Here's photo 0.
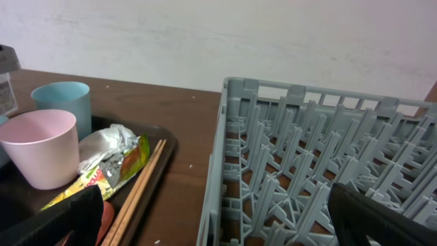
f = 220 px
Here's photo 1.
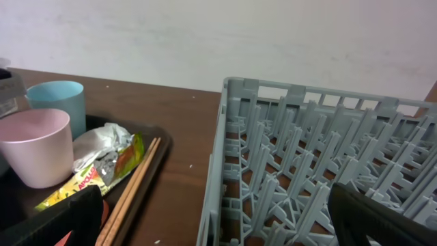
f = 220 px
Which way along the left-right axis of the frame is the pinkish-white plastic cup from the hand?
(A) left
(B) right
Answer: (A) left
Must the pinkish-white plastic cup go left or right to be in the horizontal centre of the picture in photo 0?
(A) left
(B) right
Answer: (B) right
